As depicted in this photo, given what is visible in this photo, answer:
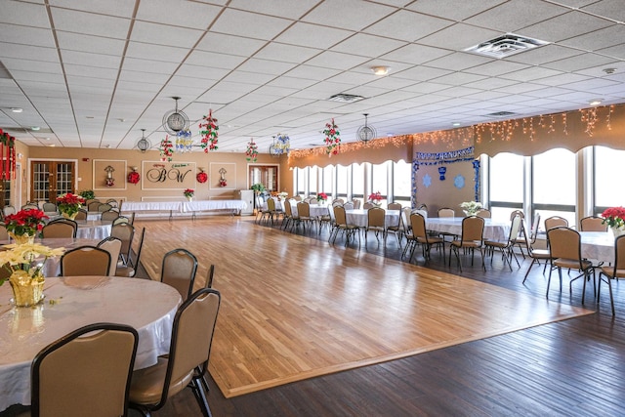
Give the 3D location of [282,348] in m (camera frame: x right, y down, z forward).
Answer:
(-0.26, 1.22, 3.99)

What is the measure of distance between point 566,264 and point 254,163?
16.5 meters

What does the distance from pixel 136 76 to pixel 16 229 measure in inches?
107

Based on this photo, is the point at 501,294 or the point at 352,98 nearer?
the point at 501,294

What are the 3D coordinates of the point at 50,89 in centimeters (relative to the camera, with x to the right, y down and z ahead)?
(-383, -174, 665)

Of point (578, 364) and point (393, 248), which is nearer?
point (578, 364)

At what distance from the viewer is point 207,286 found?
290 cm

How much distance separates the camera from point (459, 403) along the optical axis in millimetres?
2998

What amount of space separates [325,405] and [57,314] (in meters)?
1.72

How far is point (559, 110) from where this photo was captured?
331 inches

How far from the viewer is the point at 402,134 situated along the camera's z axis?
12547 millimetres

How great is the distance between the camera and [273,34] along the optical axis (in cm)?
427

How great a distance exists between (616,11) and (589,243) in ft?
9.64

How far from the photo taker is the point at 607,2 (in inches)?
135

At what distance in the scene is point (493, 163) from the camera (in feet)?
34.5

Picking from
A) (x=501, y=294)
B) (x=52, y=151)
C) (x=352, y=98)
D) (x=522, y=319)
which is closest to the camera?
(x=522, y=319)

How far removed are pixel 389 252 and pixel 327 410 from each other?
6634 millimetres

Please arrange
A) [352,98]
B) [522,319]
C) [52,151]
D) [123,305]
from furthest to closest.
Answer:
[52,151] > [352,98] > [522,319] > [123,305]

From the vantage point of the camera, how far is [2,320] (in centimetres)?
242

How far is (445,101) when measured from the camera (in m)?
7.46

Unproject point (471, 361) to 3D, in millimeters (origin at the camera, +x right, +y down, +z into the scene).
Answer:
(1284, 1241, 3686)

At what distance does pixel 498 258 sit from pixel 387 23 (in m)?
6.09

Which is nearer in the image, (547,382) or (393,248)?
(547,382)
